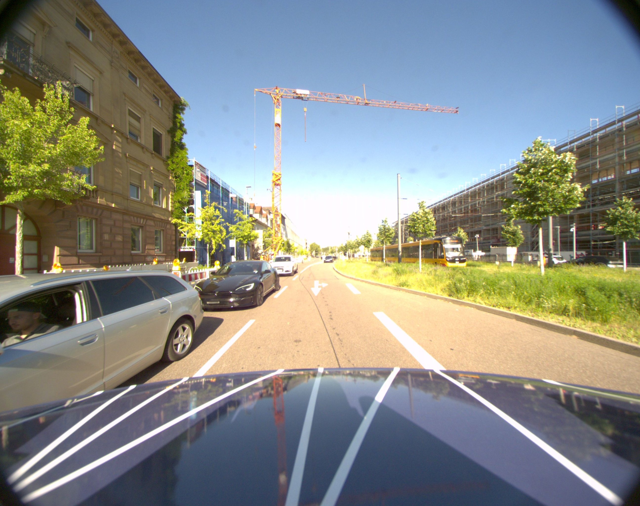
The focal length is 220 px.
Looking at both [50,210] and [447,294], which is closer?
[447,294]

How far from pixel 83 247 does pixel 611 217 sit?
35.9 metres

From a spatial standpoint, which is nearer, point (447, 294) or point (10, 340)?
point (10, 340)

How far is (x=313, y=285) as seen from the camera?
1236 centimetres

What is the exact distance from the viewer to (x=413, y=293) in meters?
8.41

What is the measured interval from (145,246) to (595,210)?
57.6m

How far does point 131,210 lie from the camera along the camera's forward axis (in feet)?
48.0

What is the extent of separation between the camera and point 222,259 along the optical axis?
24.5 m

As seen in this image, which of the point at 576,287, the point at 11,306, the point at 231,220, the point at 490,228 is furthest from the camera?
the point at 490,228

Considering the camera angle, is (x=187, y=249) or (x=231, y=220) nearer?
(x=187, y=249)

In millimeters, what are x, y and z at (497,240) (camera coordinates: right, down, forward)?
(43063, -3567, 54875)

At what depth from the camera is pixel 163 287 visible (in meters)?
3.56

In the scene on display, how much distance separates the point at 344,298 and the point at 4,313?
7.52 metres

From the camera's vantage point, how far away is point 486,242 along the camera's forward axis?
5794cm

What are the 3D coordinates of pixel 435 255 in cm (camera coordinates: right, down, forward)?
(1214, -2, 2378)

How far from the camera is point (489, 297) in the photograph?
6.11 meters

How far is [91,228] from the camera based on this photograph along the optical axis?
12.2m

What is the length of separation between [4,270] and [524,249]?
68.2 m

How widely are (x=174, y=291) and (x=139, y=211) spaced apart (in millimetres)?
15632

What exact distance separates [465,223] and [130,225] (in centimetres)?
8697

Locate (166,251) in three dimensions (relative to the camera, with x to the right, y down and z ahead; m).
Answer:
(-12.31, -0.28, 17.83)

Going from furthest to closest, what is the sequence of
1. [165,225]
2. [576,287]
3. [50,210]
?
[165,225], [50,210], [576,287]

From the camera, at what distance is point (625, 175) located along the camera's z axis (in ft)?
101
